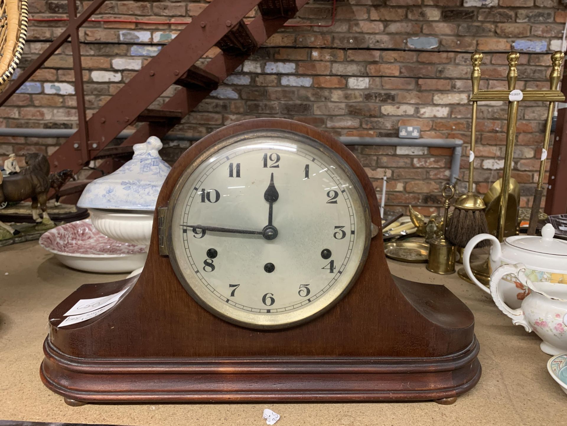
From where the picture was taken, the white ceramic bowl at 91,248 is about 962 mm away.
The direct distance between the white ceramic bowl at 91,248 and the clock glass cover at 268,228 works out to 506 mm.
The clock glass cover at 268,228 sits 572 mm from the camera.
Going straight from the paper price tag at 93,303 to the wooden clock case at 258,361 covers 210 mm.
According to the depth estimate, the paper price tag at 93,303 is 644 mm from the camera.
